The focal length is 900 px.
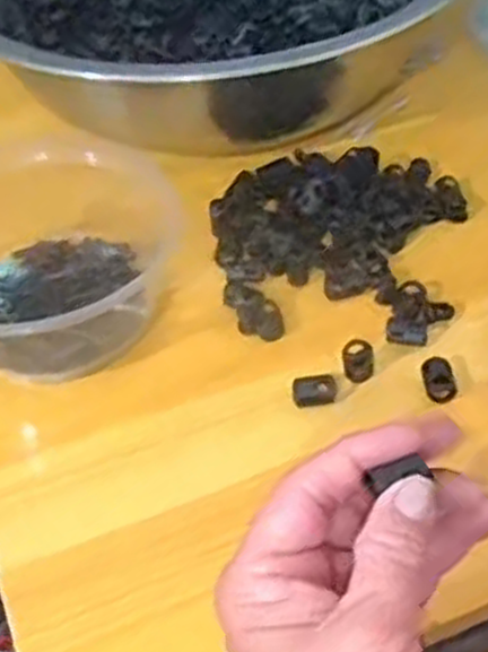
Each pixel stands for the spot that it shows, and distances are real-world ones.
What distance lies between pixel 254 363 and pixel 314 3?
0.289 meters

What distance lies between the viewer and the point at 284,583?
0.863ft

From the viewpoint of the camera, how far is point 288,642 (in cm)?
25.0

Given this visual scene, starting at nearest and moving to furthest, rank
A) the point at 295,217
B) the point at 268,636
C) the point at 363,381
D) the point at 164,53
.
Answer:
1. the point at 268,636
2. the point at 363,381
3. the point at 295,217
4. the point at 164,53

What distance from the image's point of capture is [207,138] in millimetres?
530

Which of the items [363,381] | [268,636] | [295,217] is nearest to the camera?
[268,636]

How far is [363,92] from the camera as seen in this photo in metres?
0.574

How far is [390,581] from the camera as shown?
253 millimetres

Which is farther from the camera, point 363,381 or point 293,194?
point 293,194

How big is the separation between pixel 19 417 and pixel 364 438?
19.9 cm

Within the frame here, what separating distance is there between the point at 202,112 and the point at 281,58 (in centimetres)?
9.5

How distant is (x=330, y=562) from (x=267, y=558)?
0.027 metres

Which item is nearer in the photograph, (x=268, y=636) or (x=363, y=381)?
(x=268, y=636)

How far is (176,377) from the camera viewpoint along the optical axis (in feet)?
1.416

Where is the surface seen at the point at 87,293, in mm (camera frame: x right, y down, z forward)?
(-77, -16, 456)

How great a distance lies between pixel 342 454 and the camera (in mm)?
280

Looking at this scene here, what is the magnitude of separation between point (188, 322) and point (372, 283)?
0.313ft

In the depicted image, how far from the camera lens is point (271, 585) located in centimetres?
26.3

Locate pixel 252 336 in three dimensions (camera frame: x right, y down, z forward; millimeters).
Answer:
(4, 5, 444)

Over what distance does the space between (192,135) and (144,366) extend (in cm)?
15.9

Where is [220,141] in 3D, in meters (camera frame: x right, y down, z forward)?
(-0.013, -0.105, 0.531)

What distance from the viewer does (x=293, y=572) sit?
267 mm

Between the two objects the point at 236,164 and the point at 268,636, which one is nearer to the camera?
the point at 268,636
